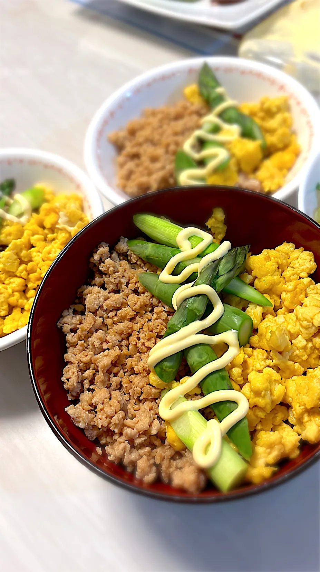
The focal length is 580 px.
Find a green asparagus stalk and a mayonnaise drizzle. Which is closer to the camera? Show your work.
Green asparagus stalk: pixel (170, 240), depth ≈ 26.7 cm
Mayonnaise drizzle: pixel (192, 339), depth ≈ 23.5 cm
Compare the depths: 23.5 < 26.7
Closer to the camera: mayonnaise drizzle
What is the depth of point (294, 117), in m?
0.35
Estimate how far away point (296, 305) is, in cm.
25.1
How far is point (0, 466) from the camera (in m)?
0.28
